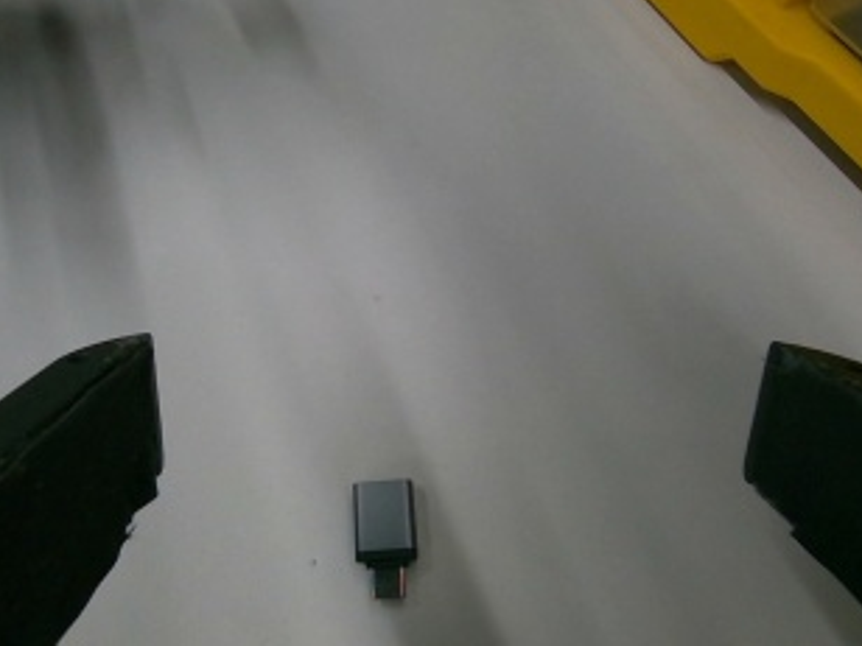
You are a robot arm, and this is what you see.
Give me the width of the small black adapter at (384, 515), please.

roughly 0.014 m

